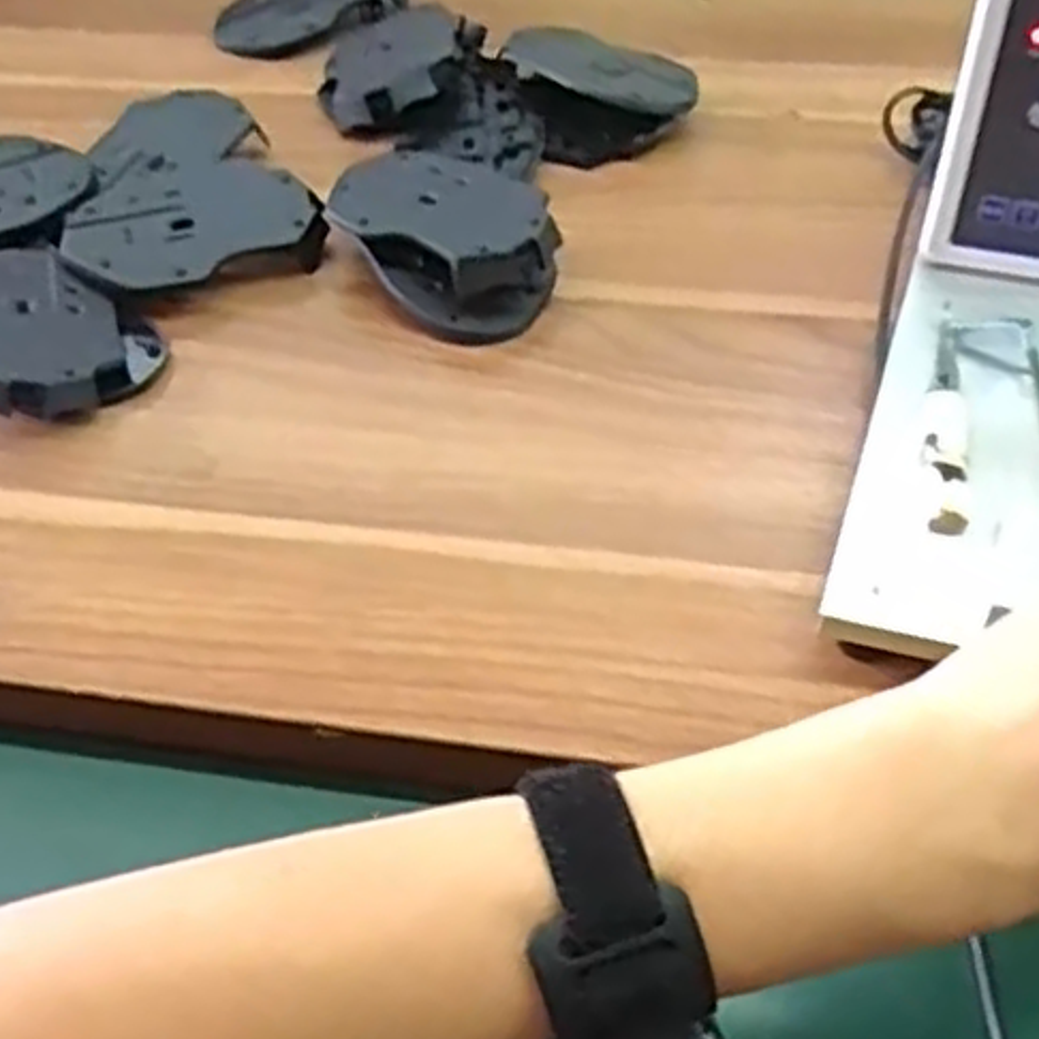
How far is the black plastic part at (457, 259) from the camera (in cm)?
57.6
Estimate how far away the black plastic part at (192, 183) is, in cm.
61.4
